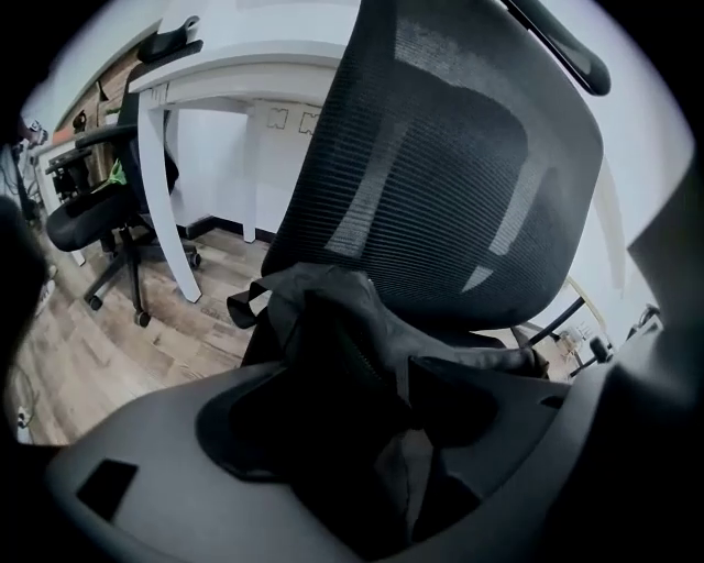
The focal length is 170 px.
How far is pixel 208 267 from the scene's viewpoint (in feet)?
2.231

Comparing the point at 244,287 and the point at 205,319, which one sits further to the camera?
the point at 244,287

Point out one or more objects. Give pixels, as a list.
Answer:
- bag (342, 363)

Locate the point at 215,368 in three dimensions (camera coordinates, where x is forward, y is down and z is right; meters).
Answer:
(0.428, 0.304, -0.465)

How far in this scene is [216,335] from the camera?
50.0 centimetres

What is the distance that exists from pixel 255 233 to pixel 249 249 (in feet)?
0.361

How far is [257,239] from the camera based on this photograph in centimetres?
91.5

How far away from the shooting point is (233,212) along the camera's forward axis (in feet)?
2.638

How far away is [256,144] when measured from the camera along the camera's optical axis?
1.829 ft

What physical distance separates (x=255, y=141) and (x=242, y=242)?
0.557 metres

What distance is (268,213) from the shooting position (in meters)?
0.798

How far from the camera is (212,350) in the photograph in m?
0.463

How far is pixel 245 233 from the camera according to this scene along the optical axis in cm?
85.8

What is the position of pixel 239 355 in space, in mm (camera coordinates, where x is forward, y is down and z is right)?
(492, 270, -399)

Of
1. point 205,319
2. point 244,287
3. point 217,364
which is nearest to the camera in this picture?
point 217,364

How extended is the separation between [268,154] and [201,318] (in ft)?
2.479

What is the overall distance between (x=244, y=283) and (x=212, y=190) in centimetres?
60.8
